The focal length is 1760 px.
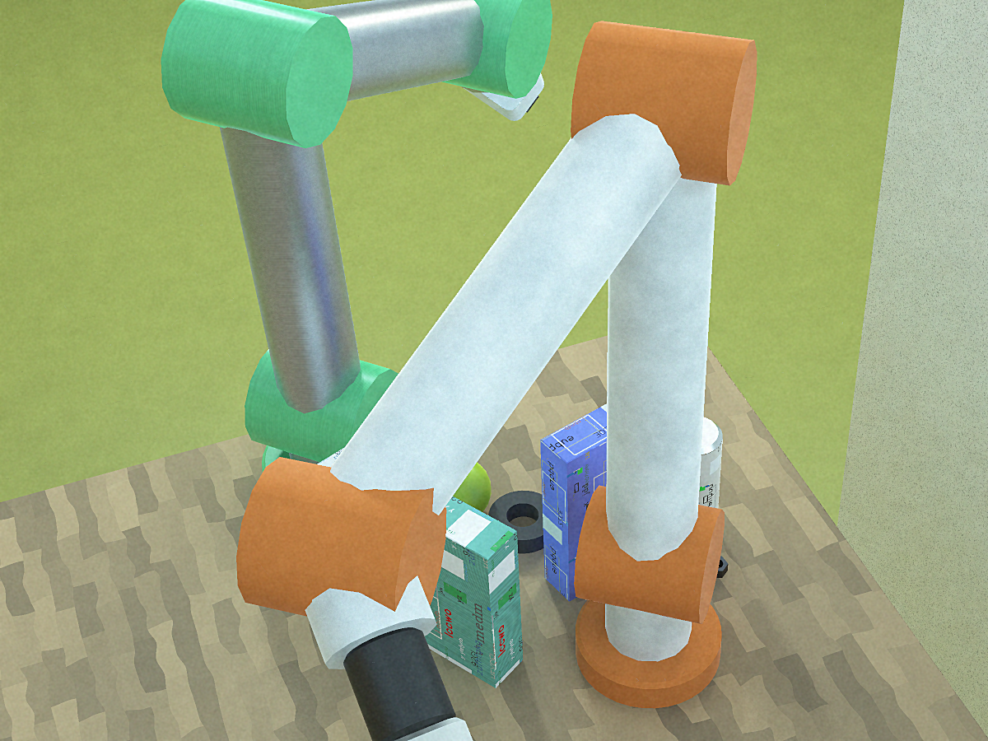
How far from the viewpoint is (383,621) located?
1109 mm

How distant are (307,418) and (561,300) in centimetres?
56.5

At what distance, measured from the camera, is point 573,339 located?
126.48 inches

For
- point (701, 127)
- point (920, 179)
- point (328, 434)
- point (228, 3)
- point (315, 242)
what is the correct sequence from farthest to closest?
point (920, 179) > point (328, 434) > point (315, 242) > point (228, 3) > point (701, 127)

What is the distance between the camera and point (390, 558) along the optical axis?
3.627ft

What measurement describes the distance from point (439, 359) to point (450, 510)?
38.5cm

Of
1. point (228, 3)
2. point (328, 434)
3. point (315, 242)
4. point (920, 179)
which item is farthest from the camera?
point (920, 179)

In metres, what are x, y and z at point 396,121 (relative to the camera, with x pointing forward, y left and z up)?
(3.770, 0.208, 0.532)

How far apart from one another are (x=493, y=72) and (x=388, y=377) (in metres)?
0.308

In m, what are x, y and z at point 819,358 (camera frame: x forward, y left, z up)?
(3.147, -0.581, 0.021)

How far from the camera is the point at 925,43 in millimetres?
1801

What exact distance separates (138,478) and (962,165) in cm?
90.0

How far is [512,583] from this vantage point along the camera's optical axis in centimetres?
153.5

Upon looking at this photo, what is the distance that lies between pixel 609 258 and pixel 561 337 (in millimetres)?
62

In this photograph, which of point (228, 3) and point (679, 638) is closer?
point (228, 3)

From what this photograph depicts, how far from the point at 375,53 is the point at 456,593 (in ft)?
1.550

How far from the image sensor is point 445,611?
1.571 meters

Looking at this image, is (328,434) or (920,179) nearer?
(328,434)

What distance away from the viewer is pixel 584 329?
10.604 ft

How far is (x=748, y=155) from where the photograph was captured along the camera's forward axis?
362.4 centimetres

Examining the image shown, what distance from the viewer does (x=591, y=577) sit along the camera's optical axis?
1497 millimetres

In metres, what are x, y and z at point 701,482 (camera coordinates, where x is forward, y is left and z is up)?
(1.646, -0.193, -0.105)

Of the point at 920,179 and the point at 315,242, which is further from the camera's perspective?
the point at 920,179
